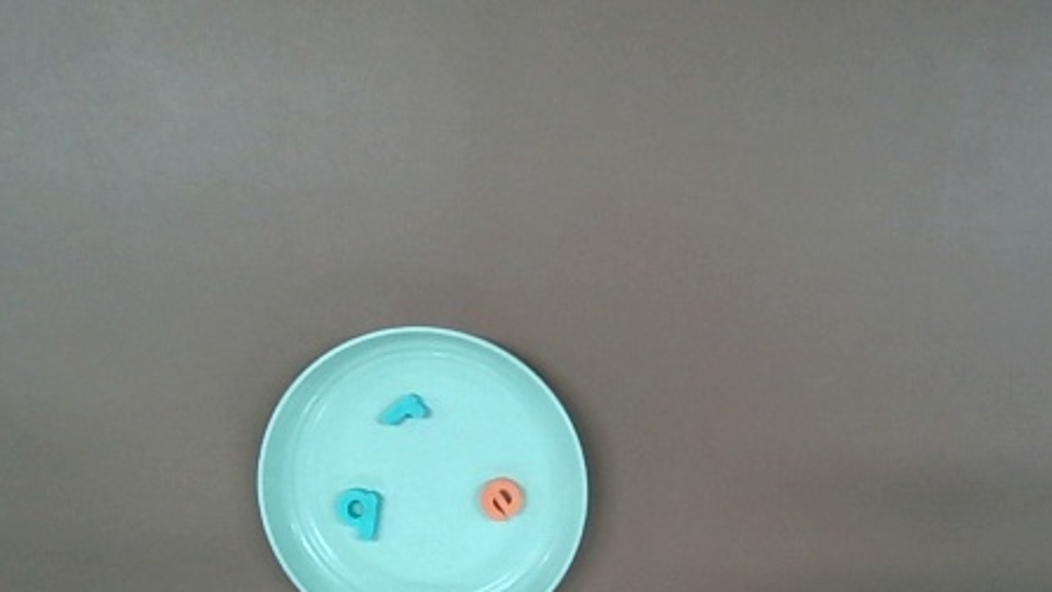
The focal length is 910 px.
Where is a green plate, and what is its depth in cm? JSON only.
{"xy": [301, 529], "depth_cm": 56.5}
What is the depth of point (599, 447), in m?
0.567
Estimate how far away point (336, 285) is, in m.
0.550
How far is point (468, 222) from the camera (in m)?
0.542
